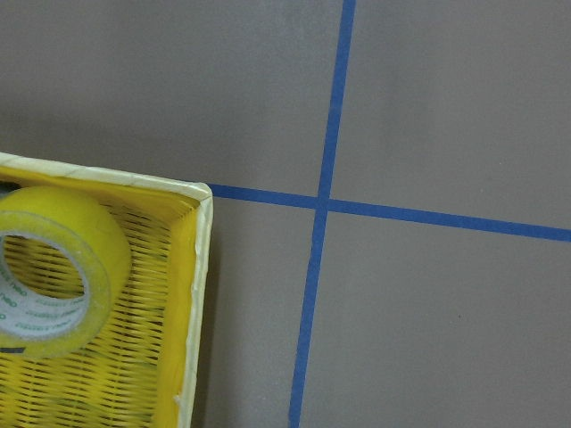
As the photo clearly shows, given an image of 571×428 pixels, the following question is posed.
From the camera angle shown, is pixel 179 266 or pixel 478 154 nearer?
pixel 179 266

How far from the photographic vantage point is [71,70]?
1.101ft

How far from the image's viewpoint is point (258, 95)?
33.6 centimetres

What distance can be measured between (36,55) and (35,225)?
162 mm

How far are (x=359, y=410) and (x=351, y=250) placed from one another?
137mm

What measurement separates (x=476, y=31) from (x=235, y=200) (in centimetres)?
24.0

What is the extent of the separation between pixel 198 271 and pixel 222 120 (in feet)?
0.430

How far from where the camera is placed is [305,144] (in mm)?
338

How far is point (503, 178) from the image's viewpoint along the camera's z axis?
34.0 centimetres

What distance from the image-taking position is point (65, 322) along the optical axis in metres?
0.295

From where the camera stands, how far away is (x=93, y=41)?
1.097 feet

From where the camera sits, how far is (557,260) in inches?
13.53

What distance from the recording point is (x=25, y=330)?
291mm

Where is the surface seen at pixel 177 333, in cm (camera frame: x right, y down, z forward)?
(-7.7, 8.7, 29.4)

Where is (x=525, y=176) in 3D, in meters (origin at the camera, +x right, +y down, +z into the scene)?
(0.199, -0.029, 0.340)

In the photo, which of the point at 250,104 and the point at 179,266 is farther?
the point at 250,104

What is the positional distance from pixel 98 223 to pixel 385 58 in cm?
25.5

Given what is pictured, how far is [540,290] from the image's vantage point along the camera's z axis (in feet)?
1.132

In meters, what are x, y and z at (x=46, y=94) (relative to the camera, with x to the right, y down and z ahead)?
(-0.196, -0.097, 0.336)

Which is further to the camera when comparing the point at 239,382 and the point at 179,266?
the point at 239,382

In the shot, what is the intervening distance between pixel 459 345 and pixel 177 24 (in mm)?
353
